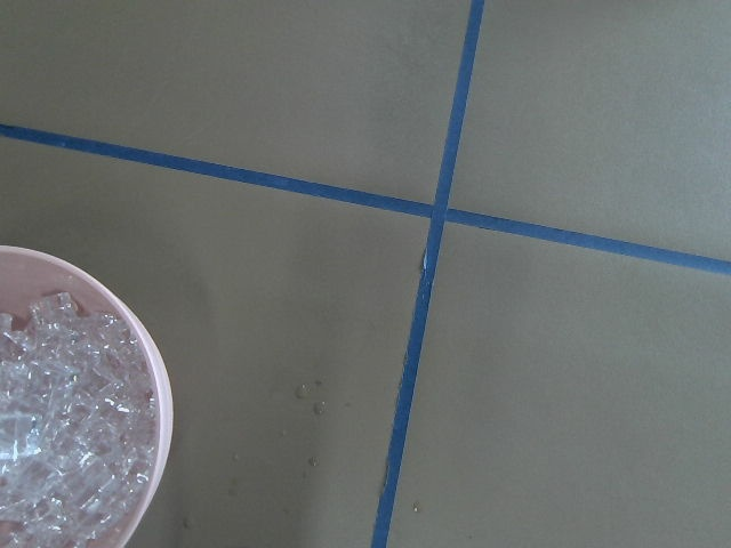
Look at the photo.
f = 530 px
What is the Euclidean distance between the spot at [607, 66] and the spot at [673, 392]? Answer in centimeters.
Roughly 25.3 cm
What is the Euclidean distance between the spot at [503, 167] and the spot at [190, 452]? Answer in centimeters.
Roughly 30.8 cm
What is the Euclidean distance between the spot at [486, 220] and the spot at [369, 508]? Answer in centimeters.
Roughly 22.2 cm
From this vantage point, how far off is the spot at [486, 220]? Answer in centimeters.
Roughly 39.5 cm
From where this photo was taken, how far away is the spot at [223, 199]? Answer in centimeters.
Roughly 39.6 cm
